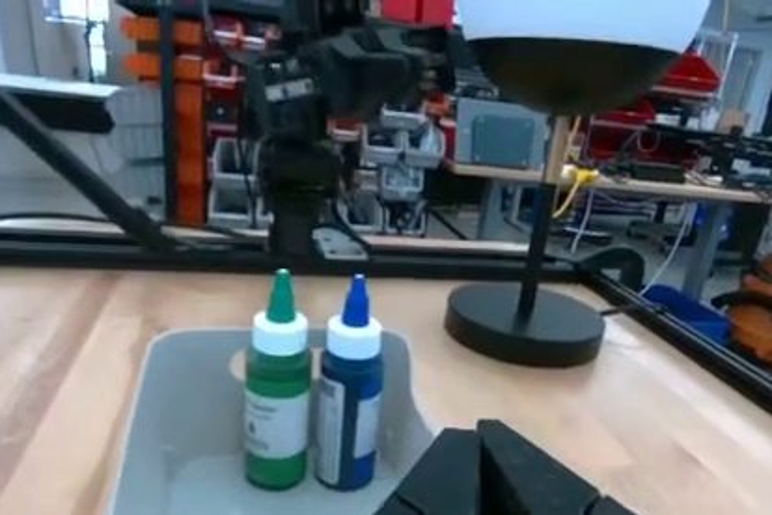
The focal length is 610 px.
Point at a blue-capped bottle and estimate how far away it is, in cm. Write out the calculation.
Position in the image: (353, 366)
Edge pixels: (343, 490), (359, 274)
Apparent span = sqrt((359 - 343)^2 + (490 - 274)^2) = 217 px
Actual span ≈ 11.9 cm
Distance from the camera = focal length * actual span / apparent span = 610 * 11.9 / 217 = 33.5 cm
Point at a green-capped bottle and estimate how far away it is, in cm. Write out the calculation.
Position in the image: (278, 355)
Edge pixels: (246, 379), (309, 381)
Apparent span = sqrt((309 - 246)^2 + (381 - 379)^2) = 63 px
Actual span ≈ 3.2 cm
Distance from the camera = focal length * actual span / apparent span = 610 * 3.2 / 63 = 31.0 cm
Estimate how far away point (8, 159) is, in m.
4.22
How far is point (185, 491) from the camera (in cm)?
32.5
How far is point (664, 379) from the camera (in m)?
0.54
